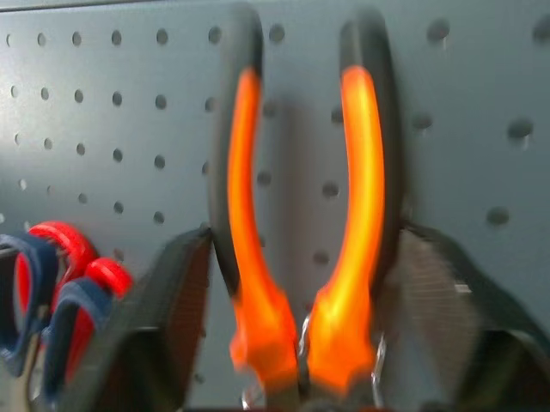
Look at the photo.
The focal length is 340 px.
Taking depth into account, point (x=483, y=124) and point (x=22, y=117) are 23.2 centimeters apart.
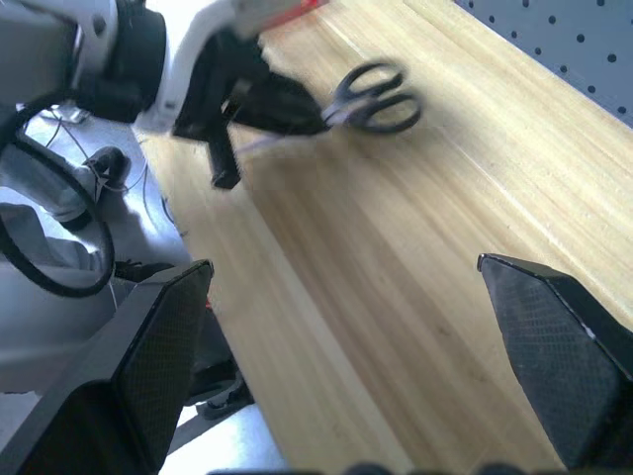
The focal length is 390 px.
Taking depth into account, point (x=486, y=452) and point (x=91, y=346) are 20.9 centimeters apart.
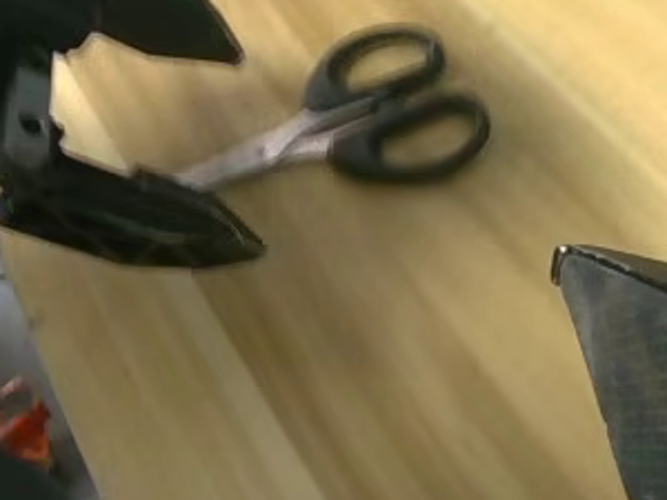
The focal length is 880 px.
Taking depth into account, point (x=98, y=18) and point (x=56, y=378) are 11.5 centimeters apart.
